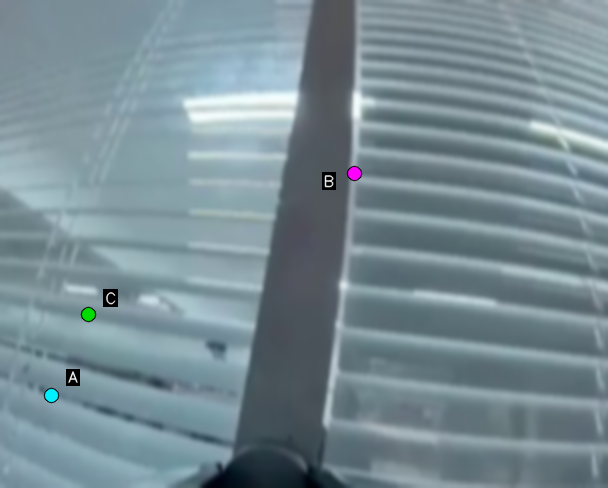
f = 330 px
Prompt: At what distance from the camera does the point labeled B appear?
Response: 0.169m

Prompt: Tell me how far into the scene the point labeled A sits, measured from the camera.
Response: 0.144m

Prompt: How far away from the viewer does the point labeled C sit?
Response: 0.167m

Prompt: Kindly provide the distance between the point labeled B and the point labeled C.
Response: 0.170m

